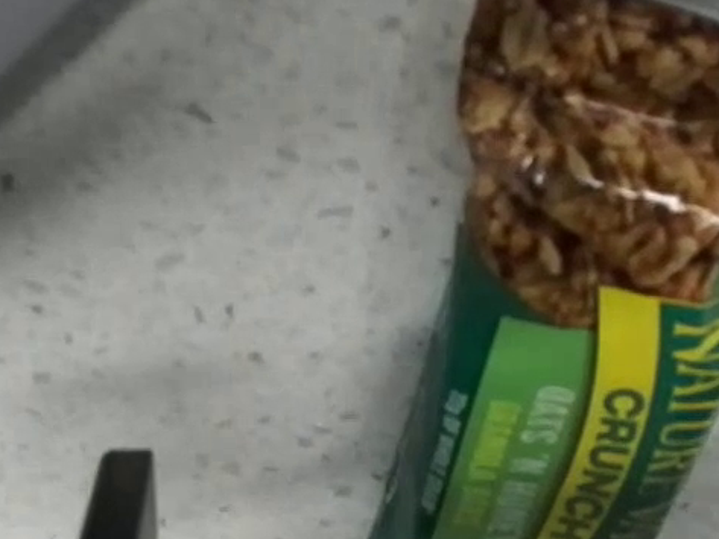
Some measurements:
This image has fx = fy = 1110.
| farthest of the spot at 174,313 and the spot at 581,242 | The spot at 174,313 |
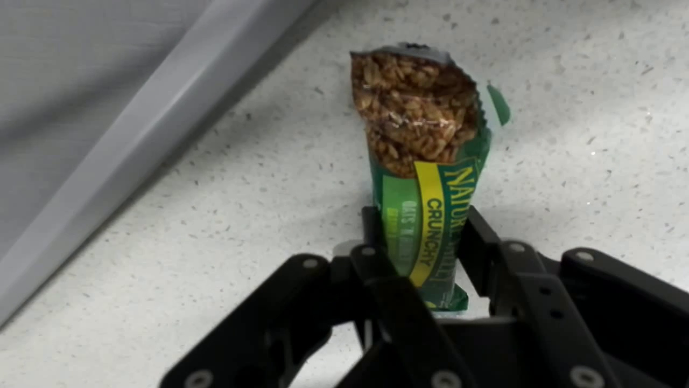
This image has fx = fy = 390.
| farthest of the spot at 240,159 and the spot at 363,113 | The spot at 240,159 |
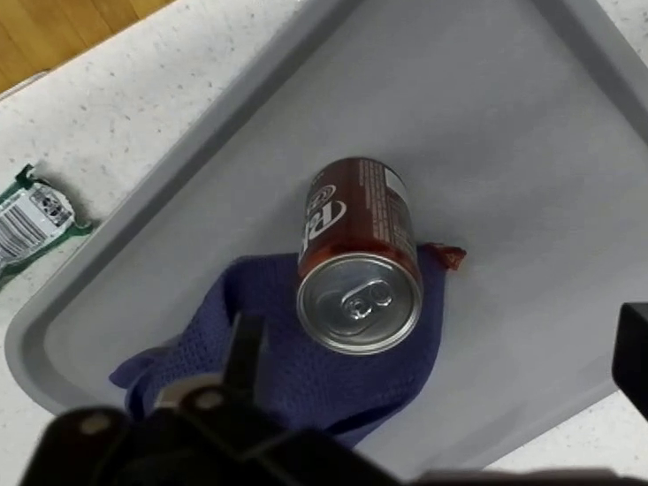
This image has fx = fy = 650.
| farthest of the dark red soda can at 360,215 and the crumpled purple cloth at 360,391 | The crumpled purple cloth |
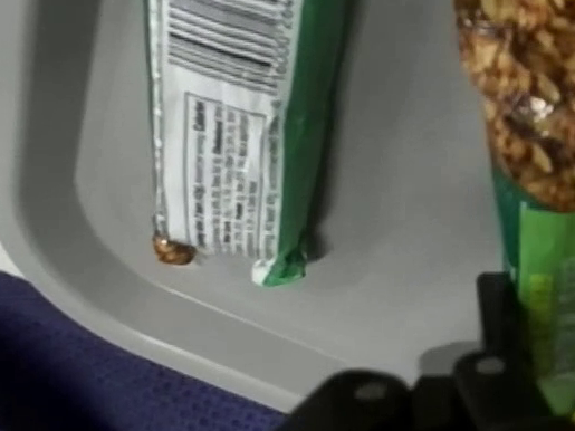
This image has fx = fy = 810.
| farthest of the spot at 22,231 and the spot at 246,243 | The spot at 22,231 |
